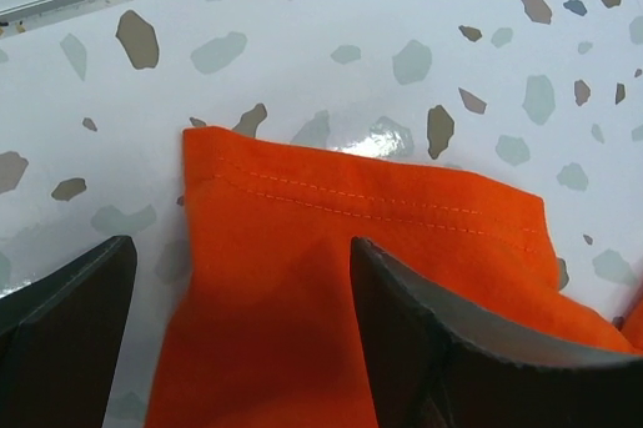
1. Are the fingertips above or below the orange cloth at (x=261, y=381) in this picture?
above
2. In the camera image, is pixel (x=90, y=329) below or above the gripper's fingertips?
below
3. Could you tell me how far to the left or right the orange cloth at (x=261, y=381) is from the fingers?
right 0.6 cm
